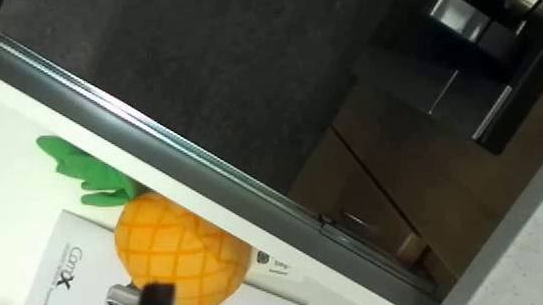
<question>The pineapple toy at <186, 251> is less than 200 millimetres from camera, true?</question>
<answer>no</answer>
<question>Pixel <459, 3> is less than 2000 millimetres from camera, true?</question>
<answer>yes</answer>
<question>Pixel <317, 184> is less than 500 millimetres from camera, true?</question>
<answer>no</answer>
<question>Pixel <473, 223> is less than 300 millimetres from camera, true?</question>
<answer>no</answer>
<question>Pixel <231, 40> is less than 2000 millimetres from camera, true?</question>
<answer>yes</answer>
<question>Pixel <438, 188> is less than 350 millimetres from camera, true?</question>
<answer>no</answer>
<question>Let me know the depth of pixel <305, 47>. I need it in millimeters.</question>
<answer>approx. 1300 millimetres</answer>
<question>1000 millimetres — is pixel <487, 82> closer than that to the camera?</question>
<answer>yes</answer>
